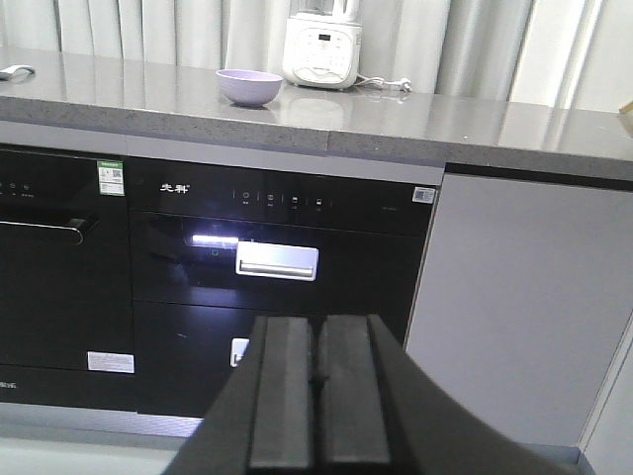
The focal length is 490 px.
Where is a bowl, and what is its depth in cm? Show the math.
Location: (247, 88)
Endpoints: (219, 85), (278, 91)
Span in pixels = √((278 - 219)² + (91 - 85)²) = 59 px
Actual span ≈ 11.7 cm
Distance = focal length · actual span / span in pixels = 490 · 11.7 / 59 = 97.2 cm
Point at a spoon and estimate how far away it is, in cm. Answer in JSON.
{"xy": [16, 68], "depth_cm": 101.2}
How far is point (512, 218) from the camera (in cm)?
97.6
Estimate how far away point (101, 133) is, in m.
0.897
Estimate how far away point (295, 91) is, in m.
1.250
